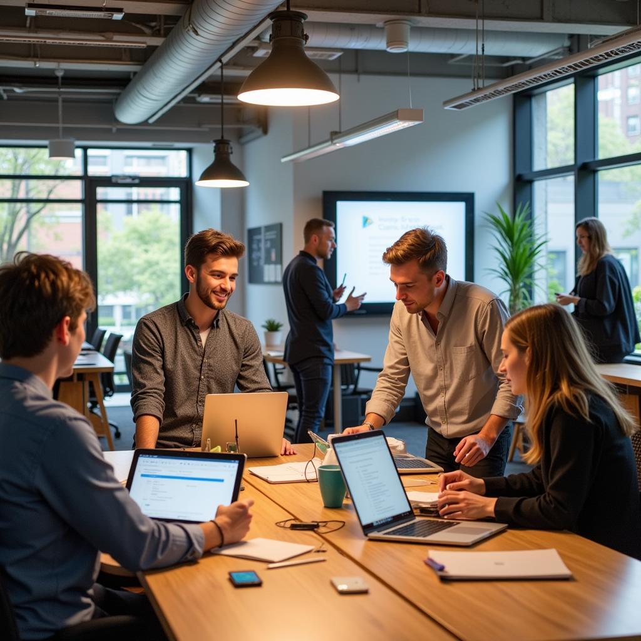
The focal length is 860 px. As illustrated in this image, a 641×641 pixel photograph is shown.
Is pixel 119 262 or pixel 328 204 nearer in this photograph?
pixel 328 204

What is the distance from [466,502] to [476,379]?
35.2 inches

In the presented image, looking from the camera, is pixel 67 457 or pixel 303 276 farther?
pixel 303 276

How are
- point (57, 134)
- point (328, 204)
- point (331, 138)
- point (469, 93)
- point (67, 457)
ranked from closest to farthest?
point (67, 457)
point (469, 93)
point (331, 138)
point (328, 204)
point (57, 134)

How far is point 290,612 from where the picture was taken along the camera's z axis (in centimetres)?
179

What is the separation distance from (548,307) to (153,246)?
29.0 feet

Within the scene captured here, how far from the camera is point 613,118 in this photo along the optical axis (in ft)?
24.4

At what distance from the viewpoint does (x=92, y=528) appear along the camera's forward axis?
1855 millimetres

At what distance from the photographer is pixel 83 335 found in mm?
2033

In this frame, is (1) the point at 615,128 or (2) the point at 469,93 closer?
(2) the point at 469,93

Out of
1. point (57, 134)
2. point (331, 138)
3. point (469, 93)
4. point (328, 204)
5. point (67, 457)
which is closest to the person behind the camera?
point (67, 457)

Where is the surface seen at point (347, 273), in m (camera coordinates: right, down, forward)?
(0.26, -0.46, 8.32)

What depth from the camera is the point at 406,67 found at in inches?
333

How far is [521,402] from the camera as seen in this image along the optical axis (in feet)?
10.2

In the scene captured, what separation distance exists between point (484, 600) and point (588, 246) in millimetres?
5007

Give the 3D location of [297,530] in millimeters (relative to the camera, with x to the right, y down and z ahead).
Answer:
(-65, 578, 2373)

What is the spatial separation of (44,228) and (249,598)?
923 centimetres

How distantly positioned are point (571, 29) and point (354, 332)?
343cm

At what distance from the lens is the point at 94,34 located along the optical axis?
6535 millimetres

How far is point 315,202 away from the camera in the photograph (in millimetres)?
8367

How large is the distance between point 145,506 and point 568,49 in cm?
656

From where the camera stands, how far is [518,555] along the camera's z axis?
6.86ft

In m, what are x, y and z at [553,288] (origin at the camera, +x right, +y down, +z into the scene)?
(2.26, -0.31, 8.36)
